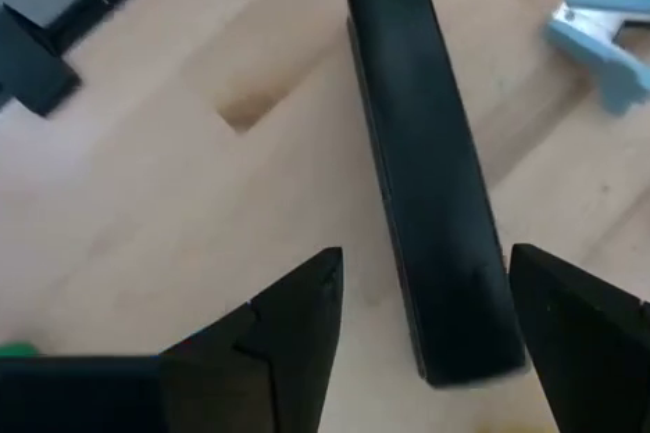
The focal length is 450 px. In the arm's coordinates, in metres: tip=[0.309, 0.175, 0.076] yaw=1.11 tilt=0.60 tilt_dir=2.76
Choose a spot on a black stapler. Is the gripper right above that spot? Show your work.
Black stapler: at (431, 176)
Going straight down, the gripper lands at: (423, 267)
Error right in the image ≈ 0.003 m
Error up in the image ≈ 0.027 m
Image right, in the arm's axes = (cos(yaw), sin(yaw)) = (cos(1.11), sin(1.11)) = (0.445, 0.896)
Image up, in the arm's axes = (-sin(yaw), cos(yaw)) = (-0.896, 0.445)
Move = error right × image right + error up × image up = 0.003 × (0.445, 0.896) + 0.027 × (-0.896, 0.445) = (-0.023, 0.015) m
Goal = tip + move = (0.309, 0.175) + (-0.023, 0.015) = (0.286, 0.190) m
Length of the move = √((-0.023)² + 0.015²) = 0.027 m
Lined up (within 0.02 m)? 0.027 ≥ 0.02, so no
